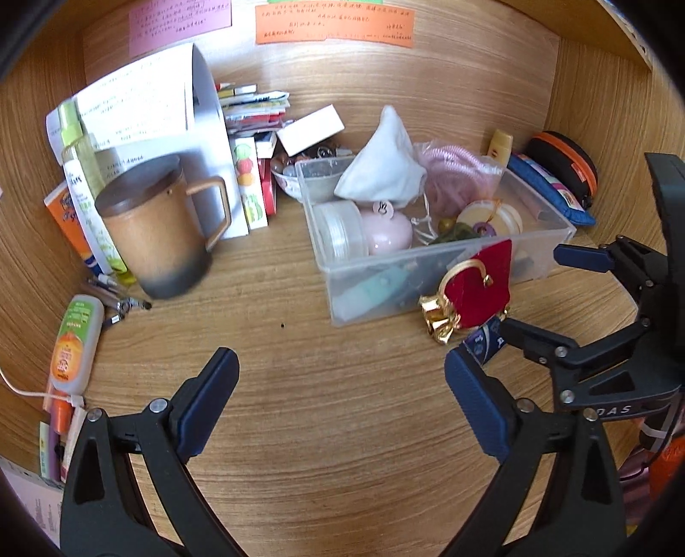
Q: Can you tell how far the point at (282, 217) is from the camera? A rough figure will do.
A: 31 centimeters
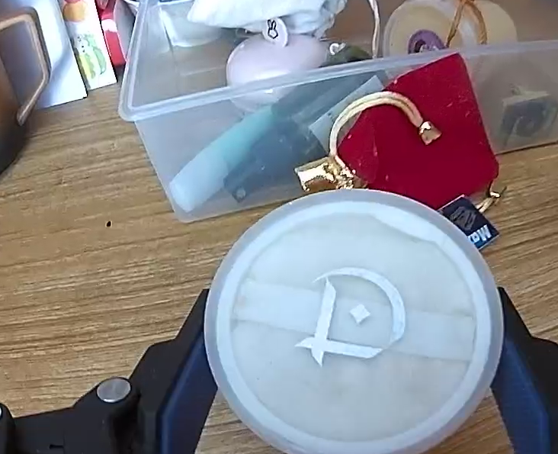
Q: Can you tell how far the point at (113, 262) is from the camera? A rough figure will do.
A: 22 centimeters
